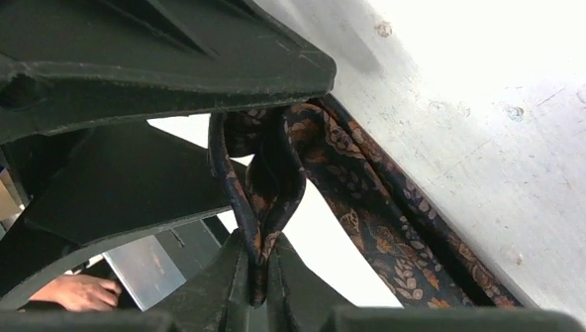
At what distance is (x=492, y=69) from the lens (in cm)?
11.1

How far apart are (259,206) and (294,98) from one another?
42 mm

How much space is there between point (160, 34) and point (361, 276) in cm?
13.9

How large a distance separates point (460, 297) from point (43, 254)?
5.68 inches

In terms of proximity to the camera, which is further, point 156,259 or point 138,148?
point 156,259

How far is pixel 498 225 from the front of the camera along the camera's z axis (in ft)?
0.426

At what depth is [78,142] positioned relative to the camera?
0.164 meters

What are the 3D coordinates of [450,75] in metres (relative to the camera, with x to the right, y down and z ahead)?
(0.042, -0.024, 0.119)

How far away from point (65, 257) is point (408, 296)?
130 mm

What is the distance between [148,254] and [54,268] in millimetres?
354

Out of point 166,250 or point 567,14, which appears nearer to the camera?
point 567,14

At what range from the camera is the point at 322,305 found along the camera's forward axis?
82 millimetres

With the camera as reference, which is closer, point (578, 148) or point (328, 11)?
point (578, 148)

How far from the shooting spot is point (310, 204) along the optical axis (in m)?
0.199

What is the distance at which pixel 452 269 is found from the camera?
148 millimetres

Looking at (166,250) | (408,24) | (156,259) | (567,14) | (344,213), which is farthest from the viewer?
(156,259)

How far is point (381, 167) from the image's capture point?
15.0 centimetres

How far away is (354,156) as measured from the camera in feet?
0.507

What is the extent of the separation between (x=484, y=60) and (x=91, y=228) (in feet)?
0.446

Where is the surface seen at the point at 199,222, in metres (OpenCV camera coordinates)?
(-0.071, 0.042, 0.318)

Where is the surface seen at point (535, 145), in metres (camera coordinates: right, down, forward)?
(0.061, -0.005, 0.112)

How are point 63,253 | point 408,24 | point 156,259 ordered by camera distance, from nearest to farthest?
1. point 408,24
2. point 63,253
3. point 156,259

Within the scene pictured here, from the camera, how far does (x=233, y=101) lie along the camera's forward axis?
0.342 ft
